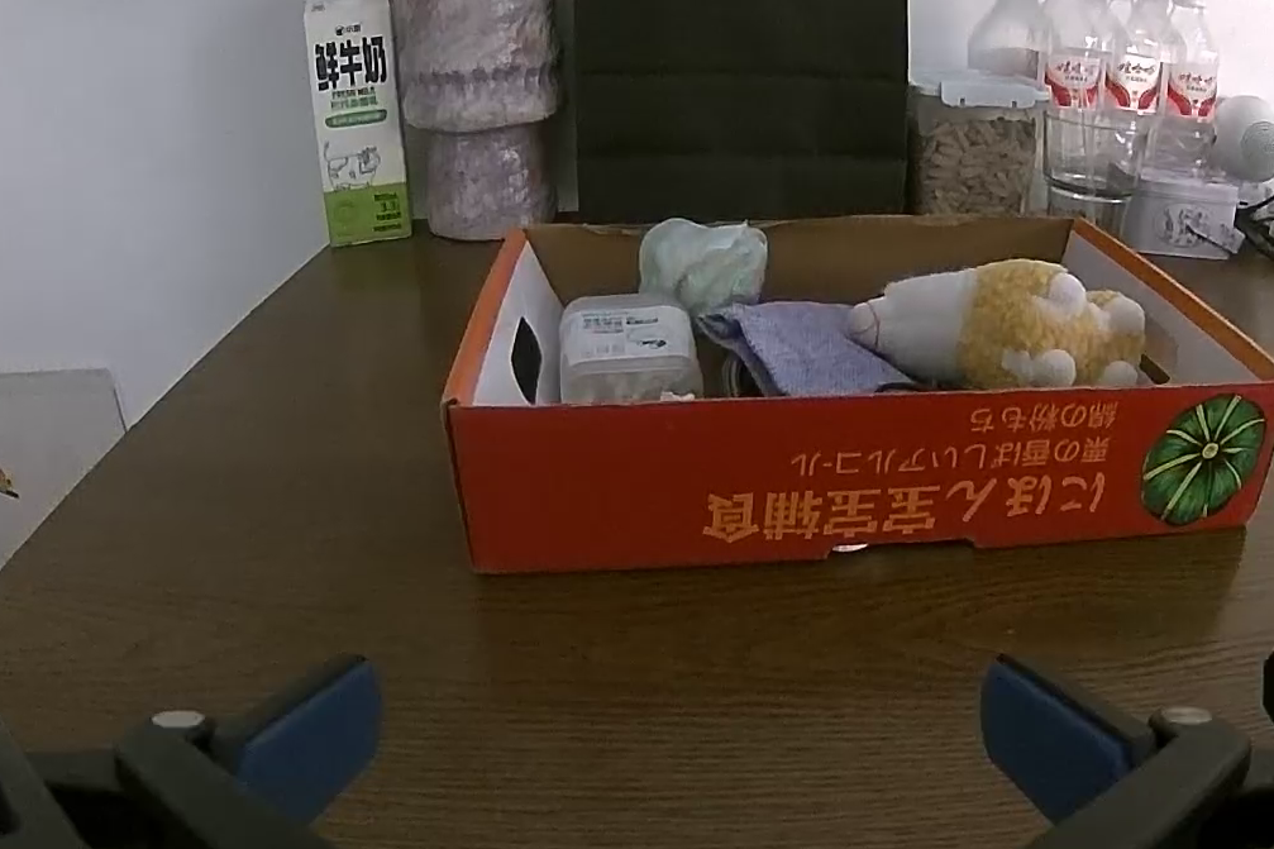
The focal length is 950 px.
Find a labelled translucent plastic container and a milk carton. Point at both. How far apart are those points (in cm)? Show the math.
Labelled translucent plastic container: pixel (624, 349), depth ~ 42.8 cm
Milk carton: pixel (357, 115), depth ~ 71.6 cm
Gap in the image plane ~ 32.7 cm
Depth gap = 71.6 - 42.8 = 28.8 cm
Distance = sqrt(gap in the image plane**2 + depth gap**2) = sqrt(32.7**2 + 28.8**2) = 43.6 cm
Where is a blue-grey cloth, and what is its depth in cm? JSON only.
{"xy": [800, 349], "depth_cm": 41.1}
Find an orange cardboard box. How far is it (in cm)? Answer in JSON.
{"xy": [715, 480], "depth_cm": 33.0}
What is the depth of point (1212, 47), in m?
0.705
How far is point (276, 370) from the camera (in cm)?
53.6
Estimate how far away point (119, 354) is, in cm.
93.1
